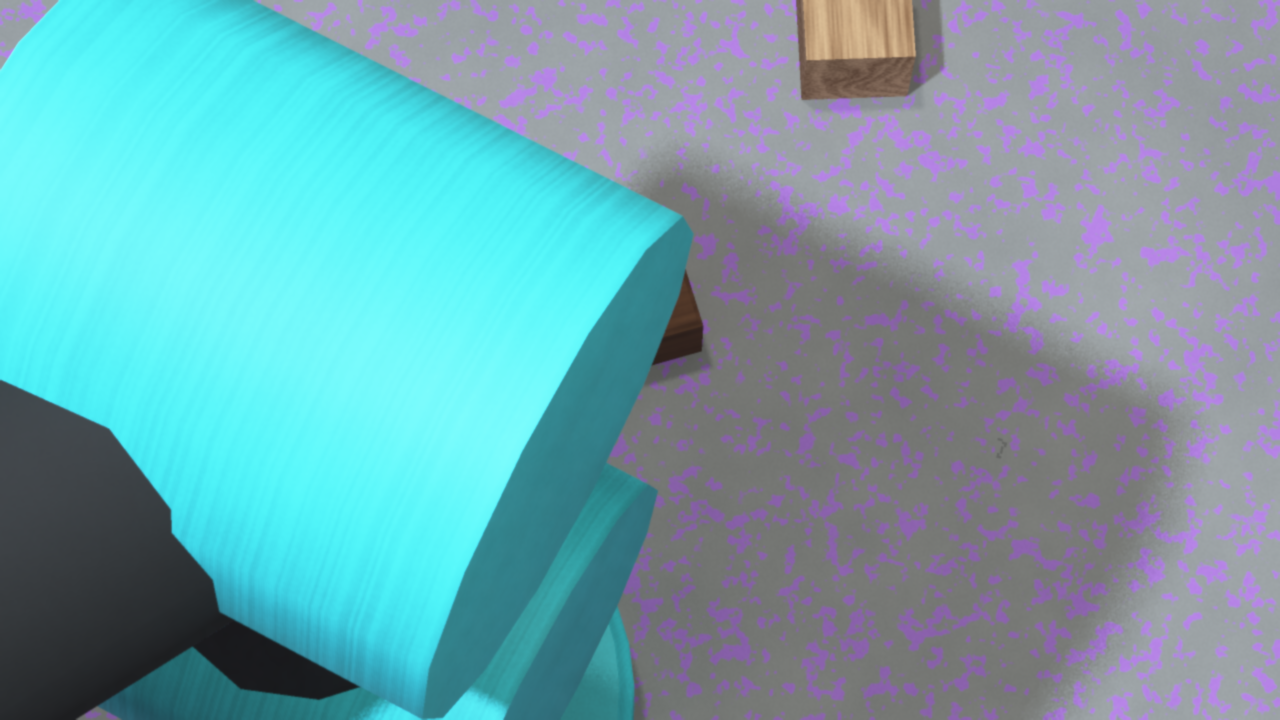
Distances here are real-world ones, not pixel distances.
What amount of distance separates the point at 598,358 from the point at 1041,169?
40.3 centimetres

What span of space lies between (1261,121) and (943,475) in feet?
0.47

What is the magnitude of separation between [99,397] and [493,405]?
0.07 metres

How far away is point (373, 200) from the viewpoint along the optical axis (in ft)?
1.77

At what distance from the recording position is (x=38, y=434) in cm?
54.5

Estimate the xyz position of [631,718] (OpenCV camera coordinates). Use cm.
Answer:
(-0.2, 9.5, 85.7)

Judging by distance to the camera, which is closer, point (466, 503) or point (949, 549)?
point (466, 503)

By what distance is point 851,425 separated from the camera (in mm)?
912

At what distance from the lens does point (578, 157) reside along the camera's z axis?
0.94 meters

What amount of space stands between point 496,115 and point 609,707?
0.19 m

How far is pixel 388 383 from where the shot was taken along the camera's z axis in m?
0.53

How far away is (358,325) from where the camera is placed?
53.2 centimetres

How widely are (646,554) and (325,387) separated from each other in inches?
14.85

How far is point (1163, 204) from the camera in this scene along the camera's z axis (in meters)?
0.93

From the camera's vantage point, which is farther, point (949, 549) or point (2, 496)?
point (949, 549)

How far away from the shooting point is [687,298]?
894 mm

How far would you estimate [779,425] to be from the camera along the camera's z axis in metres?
0.91

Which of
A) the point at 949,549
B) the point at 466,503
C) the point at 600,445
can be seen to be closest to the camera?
the point at 466,503

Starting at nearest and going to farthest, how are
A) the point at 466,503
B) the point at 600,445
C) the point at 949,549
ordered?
the point at 466,503 → the point at 600,445 → the point at 949,549

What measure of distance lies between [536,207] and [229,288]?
2.13 inches

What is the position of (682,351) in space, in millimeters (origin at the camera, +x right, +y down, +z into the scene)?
(12, -2, 911)

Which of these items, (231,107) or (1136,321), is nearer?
(231,107)

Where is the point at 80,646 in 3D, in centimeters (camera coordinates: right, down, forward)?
(-9.6, 4.9, 55.6)
